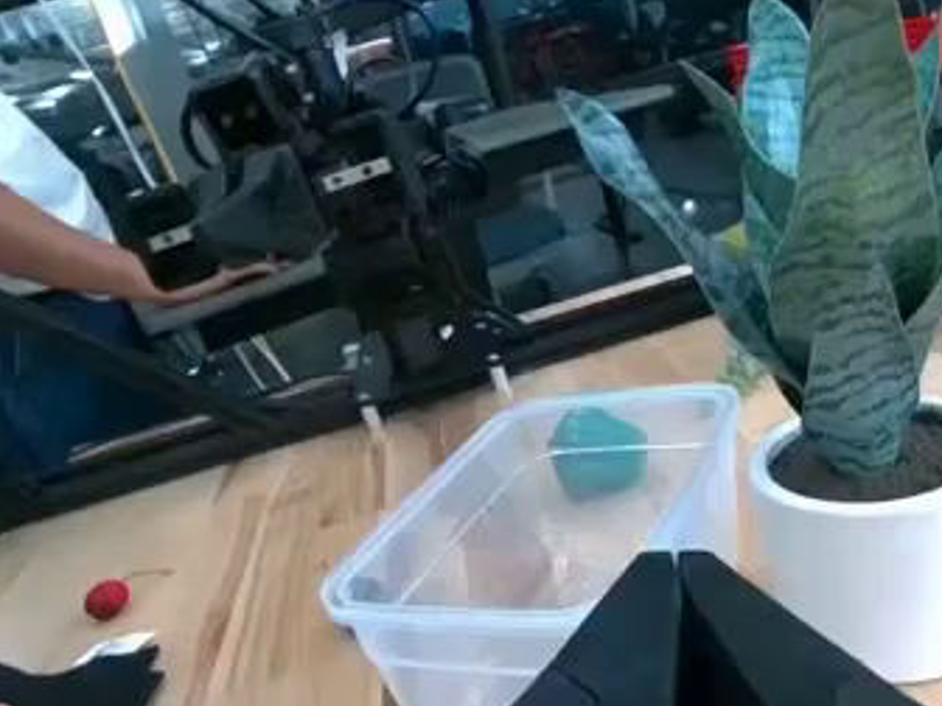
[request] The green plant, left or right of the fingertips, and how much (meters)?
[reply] right: 0.072 metres
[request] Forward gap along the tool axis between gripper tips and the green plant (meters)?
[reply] about 0.187 metres
